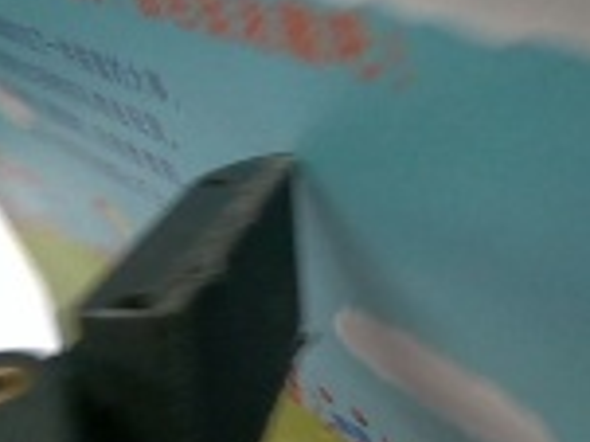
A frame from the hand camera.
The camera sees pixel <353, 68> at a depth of 7.9 centimeters.
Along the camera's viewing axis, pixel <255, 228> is 8.4 centimeters out.
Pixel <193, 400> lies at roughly 7.2 centimeters from the camera.
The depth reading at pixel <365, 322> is 10.9 centimeters.
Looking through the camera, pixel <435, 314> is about 9.2 centimeters away.
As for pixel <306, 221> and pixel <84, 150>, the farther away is pixel <84, 150>.
